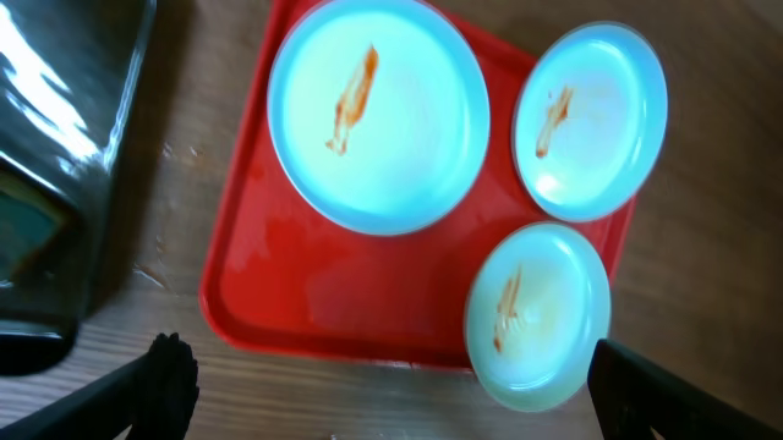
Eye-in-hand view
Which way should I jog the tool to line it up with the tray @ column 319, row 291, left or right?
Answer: Left.
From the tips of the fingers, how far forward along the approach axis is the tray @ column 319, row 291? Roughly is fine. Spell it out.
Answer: Eight inches.
